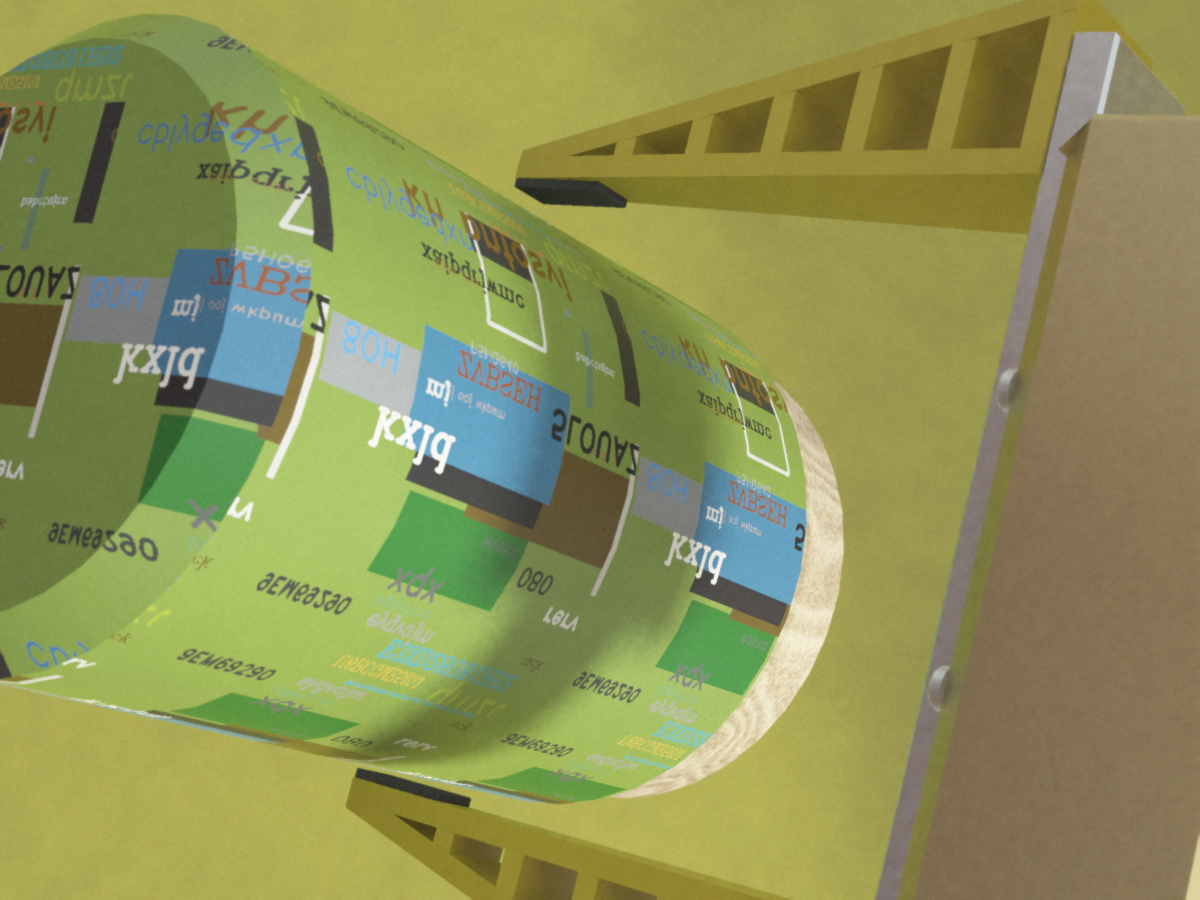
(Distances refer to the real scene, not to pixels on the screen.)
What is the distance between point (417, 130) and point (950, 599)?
1404 millimetres

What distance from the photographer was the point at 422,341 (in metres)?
0.246

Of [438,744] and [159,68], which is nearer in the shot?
[159,68]

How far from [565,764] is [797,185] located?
0.310 ft

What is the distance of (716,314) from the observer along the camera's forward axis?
5.113 ft

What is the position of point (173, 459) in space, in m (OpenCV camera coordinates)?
(-0.047, 0.001, 0.228)

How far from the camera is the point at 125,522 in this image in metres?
0.229

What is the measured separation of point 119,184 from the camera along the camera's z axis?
0.246 metres

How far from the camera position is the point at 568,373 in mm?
271

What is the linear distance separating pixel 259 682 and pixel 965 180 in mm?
106

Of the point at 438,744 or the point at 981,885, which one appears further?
the point at 438,744

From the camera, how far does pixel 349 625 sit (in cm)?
25.2

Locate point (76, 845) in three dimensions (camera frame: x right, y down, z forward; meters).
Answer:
(-0.361, 0.273, 1.426)

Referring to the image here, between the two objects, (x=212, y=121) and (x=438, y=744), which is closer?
(x=212, y=121)

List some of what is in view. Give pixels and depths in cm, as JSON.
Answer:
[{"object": "jar", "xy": [374, 446], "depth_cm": 24.1}]

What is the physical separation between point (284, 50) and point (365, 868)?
0.638m

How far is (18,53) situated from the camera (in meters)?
1.612

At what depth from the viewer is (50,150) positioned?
25.6 cm
